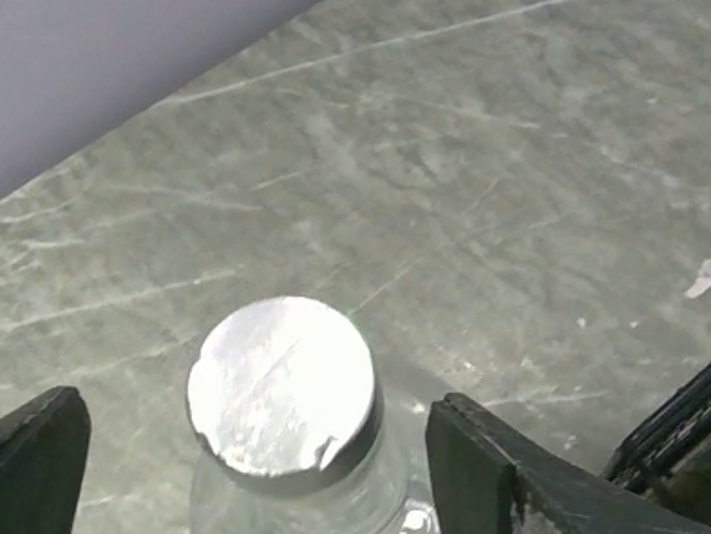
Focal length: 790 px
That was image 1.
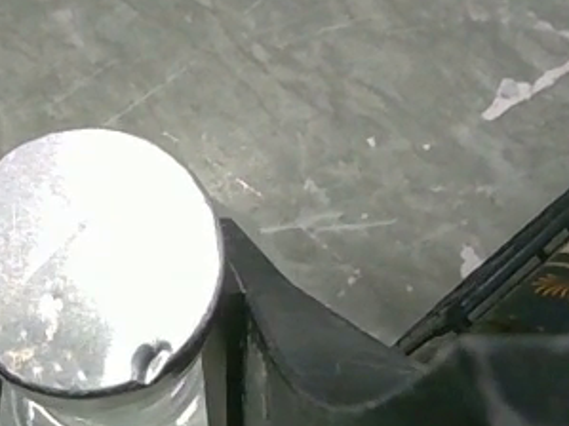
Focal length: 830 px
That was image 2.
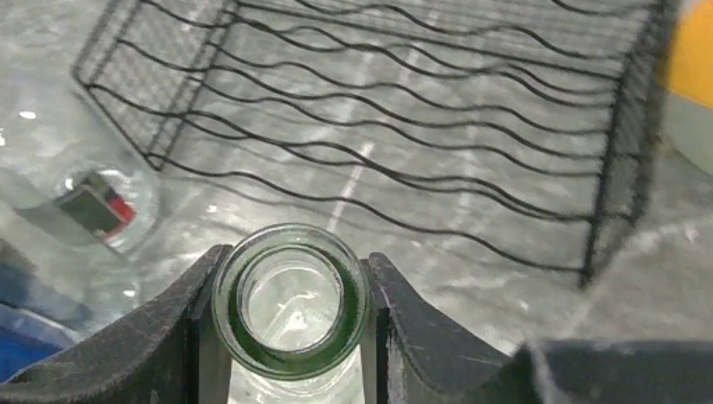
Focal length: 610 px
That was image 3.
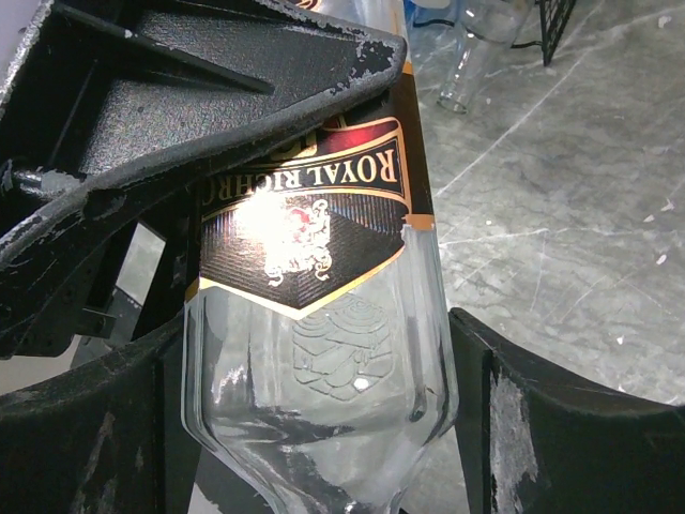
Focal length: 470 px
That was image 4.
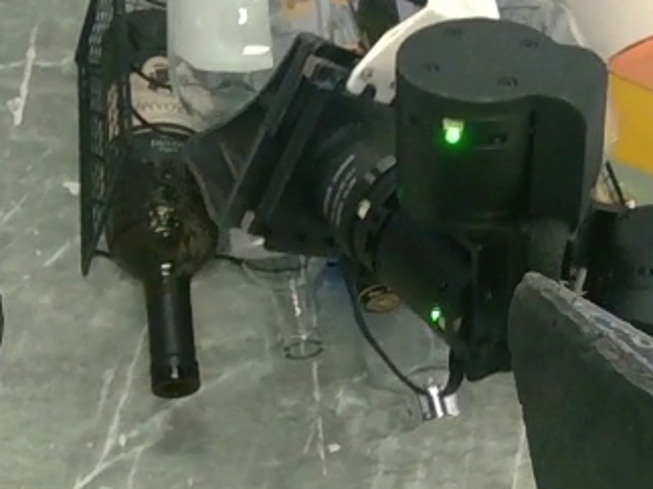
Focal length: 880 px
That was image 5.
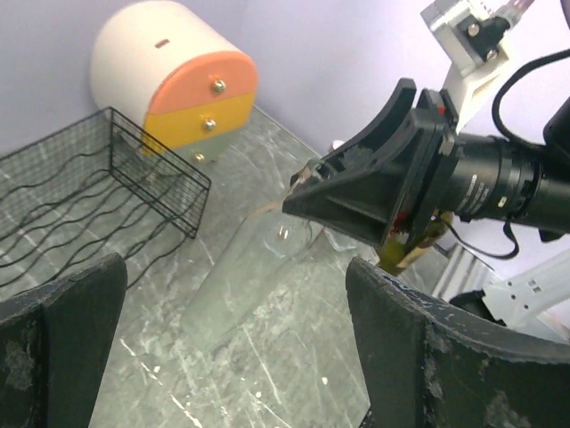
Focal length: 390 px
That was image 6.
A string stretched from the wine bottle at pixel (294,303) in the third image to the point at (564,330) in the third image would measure 14.9 inches.
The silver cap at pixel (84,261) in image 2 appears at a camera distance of 3.8 inches.
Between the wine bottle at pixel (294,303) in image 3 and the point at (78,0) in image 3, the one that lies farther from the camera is the point at (78,0) in image 3.
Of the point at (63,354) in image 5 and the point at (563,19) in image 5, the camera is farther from the point at (563,19) in image 5.
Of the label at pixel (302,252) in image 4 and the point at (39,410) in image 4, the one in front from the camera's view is the point at (39,410) in image 4.
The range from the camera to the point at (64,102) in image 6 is 25.5 inches.
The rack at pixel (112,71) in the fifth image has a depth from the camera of 23.9 inches.
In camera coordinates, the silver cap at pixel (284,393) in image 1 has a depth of 5.1 inches.
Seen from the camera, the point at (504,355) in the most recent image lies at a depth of 2.5 inches.
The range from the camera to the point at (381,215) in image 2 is 13.8 inches.
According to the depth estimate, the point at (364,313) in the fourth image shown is 4.3 inches from the camera.
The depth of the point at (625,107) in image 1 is 17.2 inches.
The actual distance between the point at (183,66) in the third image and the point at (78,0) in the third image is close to 6.2 inches.
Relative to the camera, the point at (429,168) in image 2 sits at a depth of 14.2 inches.
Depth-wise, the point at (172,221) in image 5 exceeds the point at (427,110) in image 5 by 10.6 inches.
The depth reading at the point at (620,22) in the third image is 21.8 inches.
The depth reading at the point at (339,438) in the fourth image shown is 4.1 inches.
